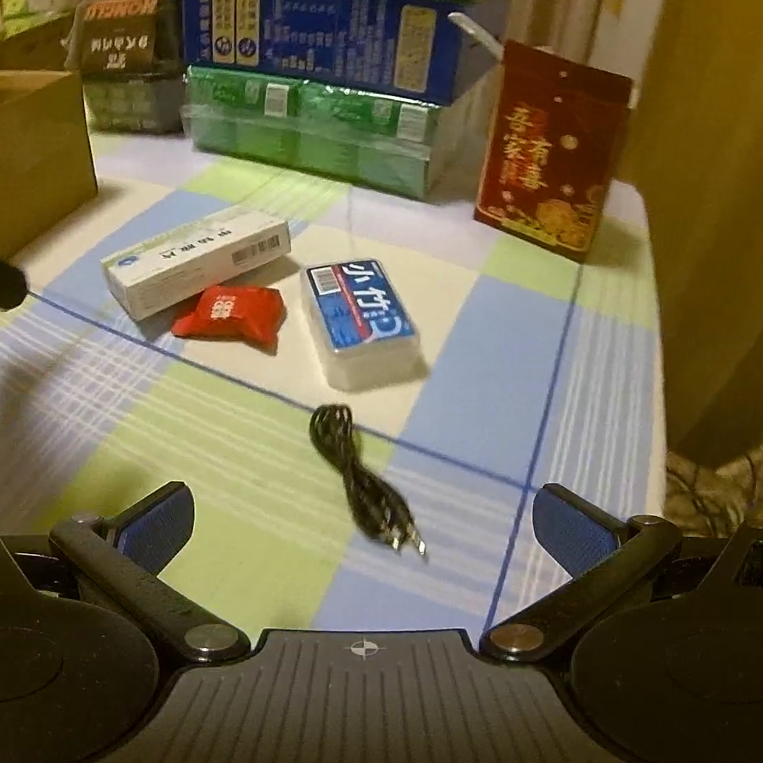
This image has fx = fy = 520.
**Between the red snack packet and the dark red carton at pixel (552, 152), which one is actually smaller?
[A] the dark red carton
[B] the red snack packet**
[B] the red snack packet

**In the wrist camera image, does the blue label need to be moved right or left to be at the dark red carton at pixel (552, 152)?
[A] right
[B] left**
[A] right

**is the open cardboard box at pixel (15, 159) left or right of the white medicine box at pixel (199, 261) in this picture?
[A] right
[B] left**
[B] left

